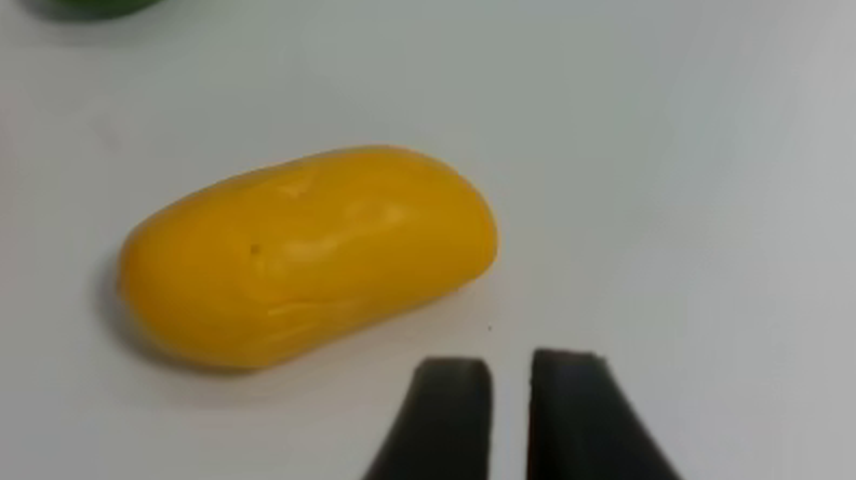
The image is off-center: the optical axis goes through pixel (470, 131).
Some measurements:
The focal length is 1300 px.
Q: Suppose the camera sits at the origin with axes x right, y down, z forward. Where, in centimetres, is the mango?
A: (-4.6, 3.5, 37.0)
